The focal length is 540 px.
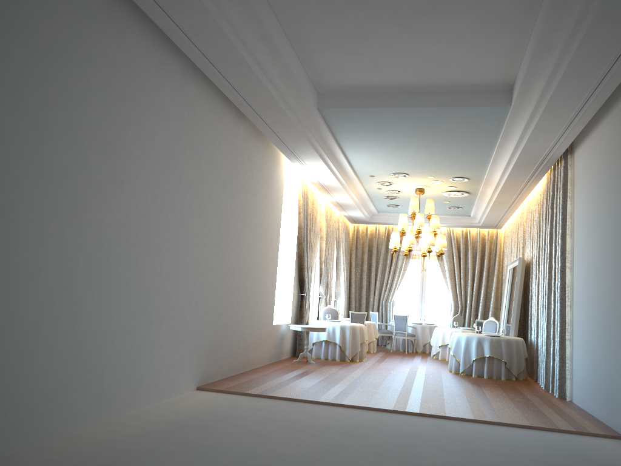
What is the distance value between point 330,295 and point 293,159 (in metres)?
5.72

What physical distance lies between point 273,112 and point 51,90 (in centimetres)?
397

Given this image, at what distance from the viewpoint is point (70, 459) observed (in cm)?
415

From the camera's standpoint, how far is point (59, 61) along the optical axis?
4564 millimetres

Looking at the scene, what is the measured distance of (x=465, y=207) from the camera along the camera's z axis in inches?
619

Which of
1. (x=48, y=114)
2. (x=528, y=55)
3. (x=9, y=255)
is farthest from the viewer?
(x=528, y=55)

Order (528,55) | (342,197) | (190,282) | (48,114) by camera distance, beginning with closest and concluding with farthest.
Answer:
(48,114), (528,55), (190,282), (342,197)

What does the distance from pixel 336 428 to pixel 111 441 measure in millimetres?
2324

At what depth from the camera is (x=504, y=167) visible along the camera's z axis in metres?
10.4

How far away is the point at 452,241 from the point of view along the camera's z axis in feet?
58.7

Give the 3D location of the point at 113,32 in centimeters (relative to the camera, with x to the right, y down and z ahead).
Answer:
(-193, -197, 529)

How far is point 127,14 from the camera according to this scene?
18.1 feet

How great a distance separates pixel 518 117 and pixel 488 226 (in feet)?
31.0

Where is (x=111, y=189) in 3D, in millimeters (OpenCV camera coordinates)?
(-1982, -431, 5351)

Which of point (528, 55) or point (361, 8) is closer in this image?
point (361, 8)

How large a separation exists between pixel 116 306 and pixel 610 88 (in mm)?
6153

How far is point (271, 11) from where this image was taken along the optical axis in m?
6.11

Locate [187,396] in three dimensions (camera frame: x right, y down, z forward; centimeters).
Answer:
(-160, 212, 697)

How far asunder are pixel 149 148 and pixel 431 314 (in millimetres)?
20246

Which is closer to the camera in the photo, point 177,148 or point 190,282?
point 177,148

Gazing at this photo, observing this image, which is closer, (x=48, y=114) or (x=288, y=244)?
(x=48, y=114)

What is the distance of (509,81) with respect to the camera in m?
7.58

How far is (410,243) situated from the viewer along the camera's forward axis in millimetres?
12657
